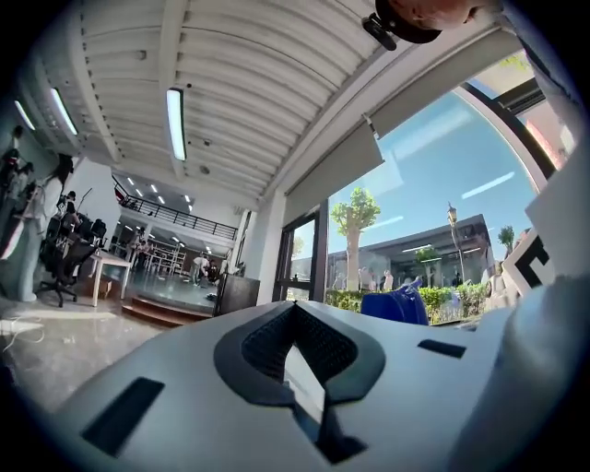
1. Guess how far the spot at (373, 238) is from the lens.
A. 1.04 metres
B. 2.14 metres
A
2. Tell me if the spot at (205, 125) is farther away than the tall black cabinet at (237, 294).
A. Yes
B. No
A
3. What is the distance between the camera and the spot at (353, 227)?
A. 1.23 metres
B. 0.69 metres
C. 0.38 metres
A
4. What's the depth of the spot at (394, 186) in this frame?
A. 1.75 metres
B. 0.97 metres
B
5. depth of the spot at (320, 173)
A. 1.59 metres
B. 0.88 metres
A
